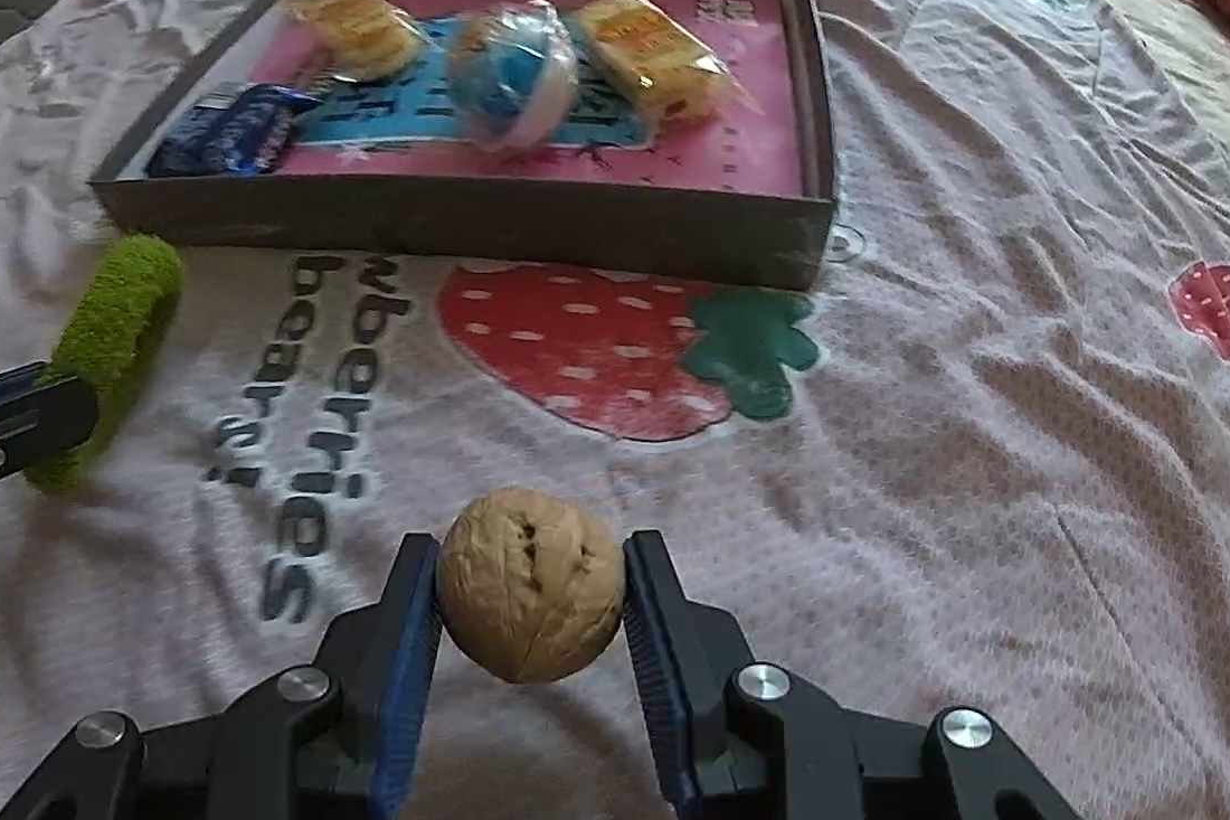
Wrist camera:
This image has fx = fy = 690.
Query: Measured side to side, is the walnut located at x=532, y=571 larger than 7 centimeters?
Result: no
Query: which is deeper the green cloth located at x=116, y=328 or the walnut located at x=532, y=571
Result: the green cloth
